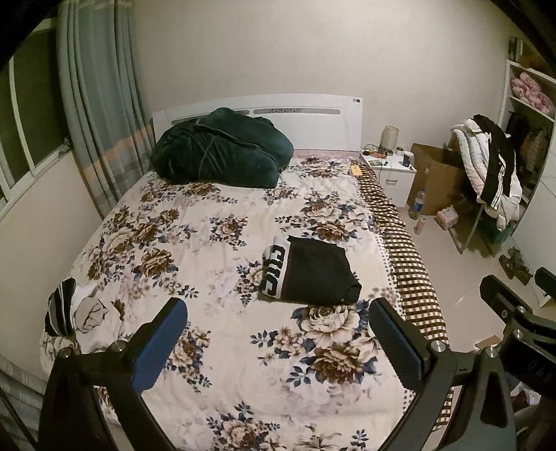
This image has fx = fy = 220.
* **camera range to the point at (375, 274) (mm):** 717
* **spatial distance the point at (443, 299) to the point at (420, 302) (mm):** 785
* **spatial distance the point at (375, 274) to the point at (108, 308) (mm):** 999
